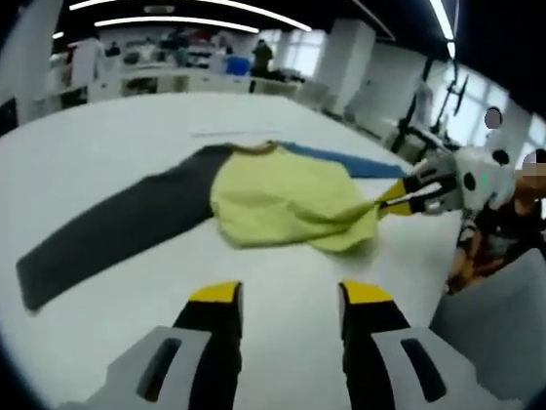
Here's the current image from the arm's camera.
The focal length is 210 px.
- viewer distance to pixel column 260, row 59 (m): 3.27
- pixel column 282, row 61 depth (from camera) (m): 4.82
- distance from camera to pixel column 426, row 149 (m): 1.59
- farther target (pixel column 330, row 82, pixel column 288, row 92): pixel column 330, row 82
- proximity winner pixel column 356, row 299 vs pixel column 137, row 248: pixel column 356, row 299
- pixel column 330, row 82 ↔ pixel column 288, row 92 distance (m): 1.87
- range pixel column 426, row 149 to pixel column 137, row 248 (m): 2.25
